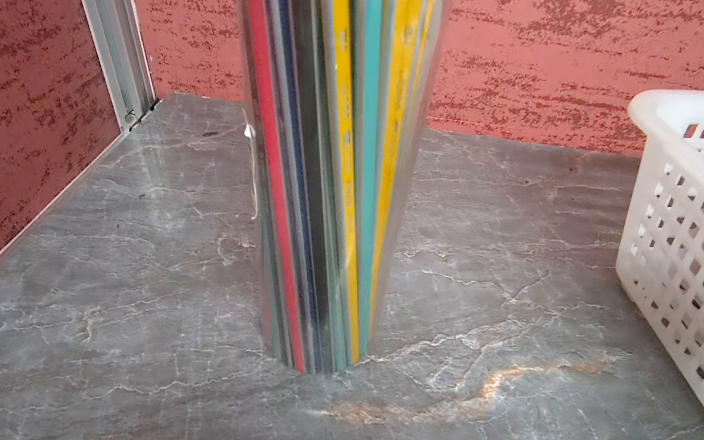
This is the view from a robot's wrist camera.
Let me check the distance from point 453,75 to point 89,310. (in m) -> 0.371
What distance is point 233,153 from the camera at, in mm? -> 364
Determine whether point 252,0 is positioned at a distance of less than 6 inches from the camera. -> Yes.
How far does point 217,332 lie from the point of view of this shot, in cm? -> 22.2
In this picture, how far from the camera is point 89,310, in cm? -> 22.5
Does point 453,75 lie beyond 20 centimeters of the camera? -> Yes.
